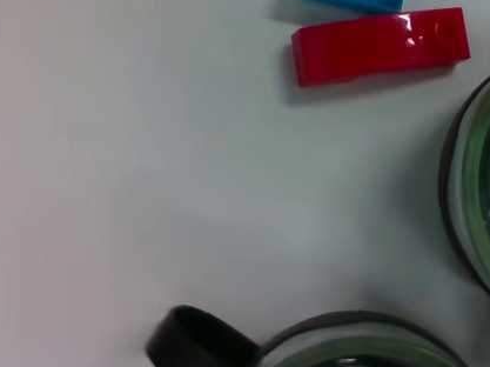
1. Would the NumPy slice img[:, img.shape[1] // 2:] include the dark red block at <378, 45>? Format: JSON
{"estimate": "yes"}
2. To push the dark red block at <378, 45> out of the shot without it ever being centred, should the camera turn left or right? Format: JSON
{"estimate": "left"}
